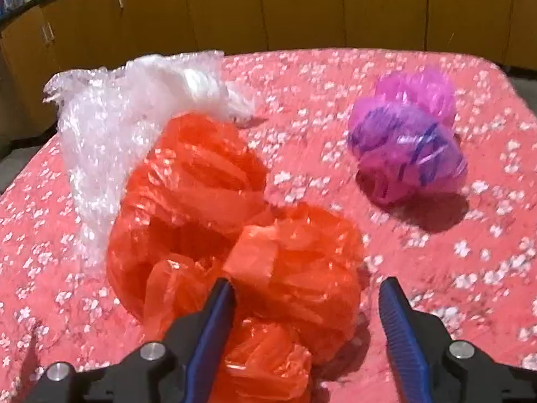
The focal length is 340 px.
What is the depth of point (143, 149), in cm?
18.4
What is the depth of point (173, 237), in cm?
12.4
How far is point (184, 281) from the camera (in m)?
0.105
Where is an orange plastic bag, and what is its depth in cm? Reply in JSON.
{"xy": [293, 270], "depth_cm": 10.5}
